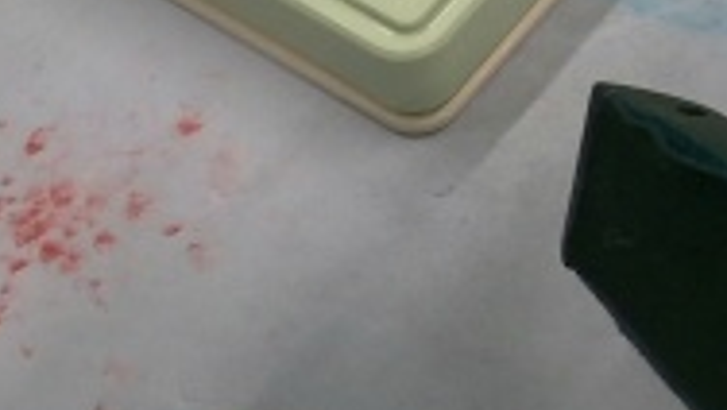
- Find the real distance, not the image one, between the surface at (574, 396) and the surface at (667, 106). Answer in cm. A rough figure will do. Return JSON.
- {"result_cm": 4}
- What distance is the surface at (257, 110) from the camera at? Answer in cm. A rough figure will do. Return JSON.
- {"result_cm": 15}
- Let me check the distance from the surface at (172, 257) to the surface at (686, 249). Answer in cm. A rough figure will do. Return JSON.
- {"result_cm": 8}
